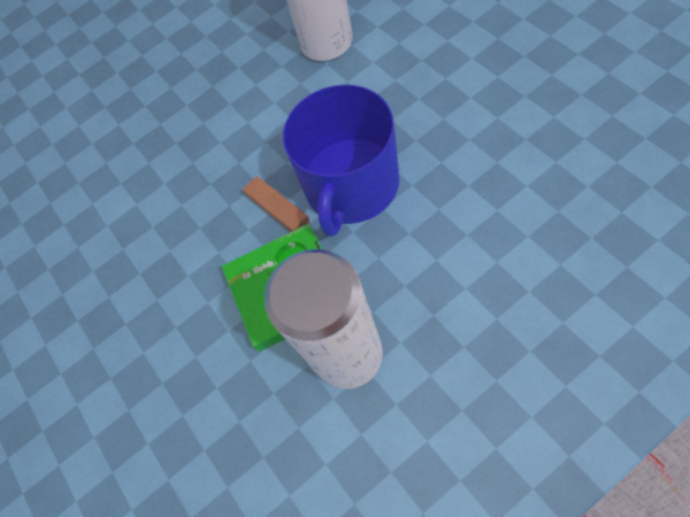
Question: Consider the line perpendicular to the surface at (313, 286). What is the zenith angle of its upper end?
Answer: 0 deg

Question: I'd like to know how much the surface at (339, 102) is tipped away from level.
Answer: 90 deg

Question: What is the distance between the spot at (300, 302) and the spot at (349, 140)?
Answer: 239mm

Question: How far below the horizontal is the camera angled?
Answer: 63 deg

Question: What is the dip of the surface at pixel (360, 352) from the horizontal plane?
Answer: 90 deg

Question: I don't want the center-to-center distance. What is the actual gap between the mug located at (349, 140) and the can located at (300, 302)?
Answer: 60mm

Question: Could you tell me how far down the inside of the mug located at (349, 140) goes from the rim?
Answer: 67mm

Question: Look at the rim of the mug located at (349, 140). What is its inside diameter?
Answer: 82mm

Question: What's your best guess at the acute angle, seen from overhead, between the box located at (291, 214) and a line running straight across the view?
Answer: 43 deg

